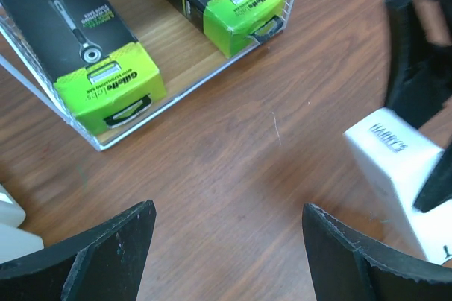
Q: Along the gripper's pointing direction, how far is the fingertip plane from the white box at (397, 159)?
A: 41 mm
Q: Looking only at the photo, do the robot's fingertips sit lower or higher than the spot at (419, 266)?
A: Higher
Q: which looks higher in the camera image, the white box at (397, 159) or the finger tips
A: The white box at (397, 159)
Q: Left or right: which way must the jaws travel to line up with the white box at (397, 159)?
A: Right
